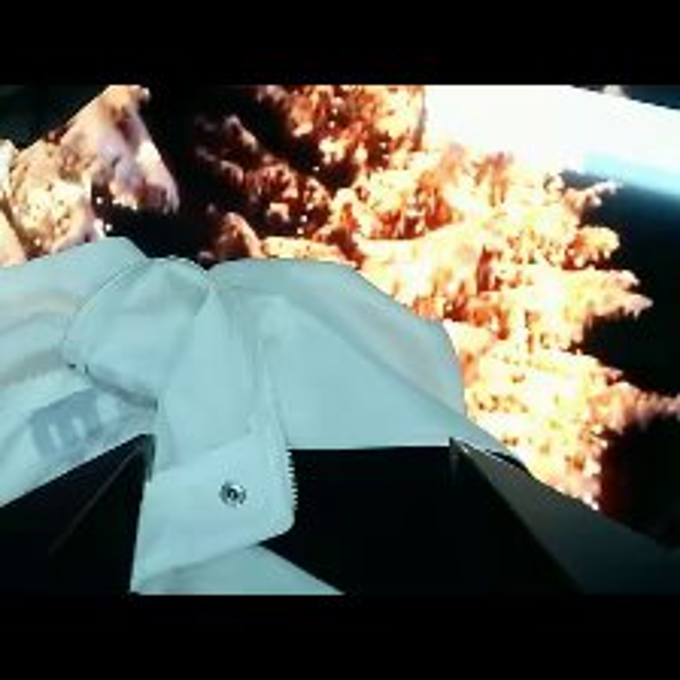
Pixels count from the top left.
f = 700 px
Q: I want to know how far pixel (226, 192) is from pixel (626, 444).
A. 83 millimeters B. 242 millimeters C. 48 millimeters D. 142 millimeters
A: B. 242 millimeters
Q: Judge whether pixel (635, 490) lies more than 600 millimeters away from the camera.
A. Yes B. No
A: B. No
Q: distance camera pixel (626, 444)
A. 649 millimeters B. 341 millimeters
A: B. 341 millimeters
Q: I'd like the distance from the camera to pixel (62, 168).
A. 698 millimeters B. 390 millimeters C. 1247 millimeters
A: B. 390 millimeters
